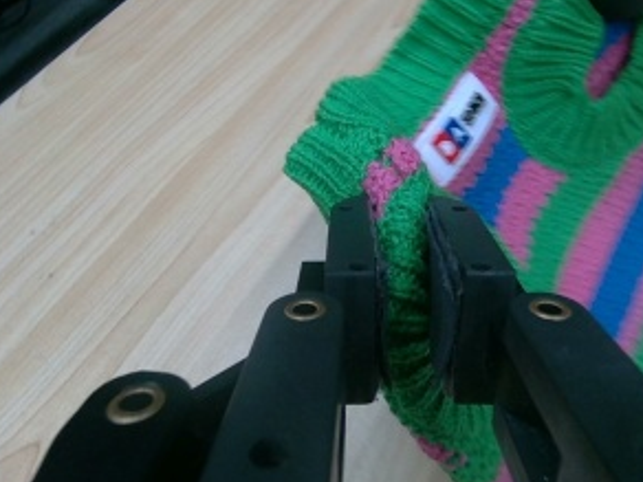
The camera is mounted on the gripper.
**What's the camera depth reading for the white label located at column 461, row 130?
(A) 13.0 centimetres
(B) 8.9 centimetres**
A

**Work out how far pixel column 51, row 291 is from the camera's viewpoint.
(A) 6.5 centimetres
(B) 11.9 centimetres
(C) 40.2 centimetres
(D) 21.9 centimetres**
D

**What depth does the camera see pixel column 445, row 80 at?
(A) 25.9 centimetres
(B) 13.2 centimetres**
B

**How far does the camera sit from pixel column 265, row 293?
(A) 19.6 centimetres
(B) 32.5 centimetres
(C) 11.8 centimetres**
A

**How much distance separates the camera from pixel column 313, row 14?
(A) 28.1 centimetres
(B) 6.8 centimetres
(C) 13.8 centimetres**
A

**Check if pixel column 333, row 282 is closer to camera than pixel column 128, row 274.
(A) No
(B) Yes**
B

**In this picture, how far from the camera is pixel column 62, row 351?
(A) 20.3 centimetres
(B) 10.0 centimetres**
A

